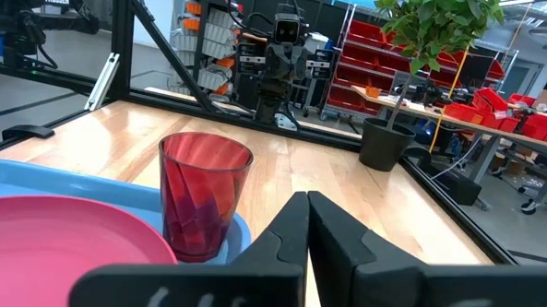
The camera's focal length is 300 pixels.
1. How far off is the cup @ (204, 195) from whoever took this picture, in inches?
10.2in
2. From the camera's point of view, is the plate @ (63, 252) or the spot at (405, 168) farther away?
the spot at (405, 168)
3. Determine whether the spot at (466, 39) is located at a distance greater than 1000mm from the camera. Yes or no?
no
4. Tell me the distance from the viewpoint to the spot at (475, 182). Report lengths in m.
2.922m
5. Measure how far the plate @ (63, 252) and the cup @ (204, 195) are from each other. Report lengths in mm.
138mm
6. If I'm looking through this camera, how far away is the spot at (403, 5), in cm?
57.4cm
